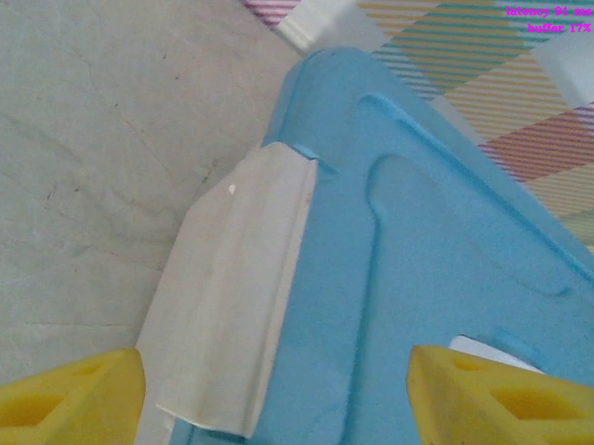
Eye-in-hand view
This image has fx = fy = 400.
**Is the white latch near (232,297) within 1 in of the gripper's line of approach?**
yes

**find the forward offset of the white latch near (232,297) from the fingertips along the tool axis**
1.2 in more.

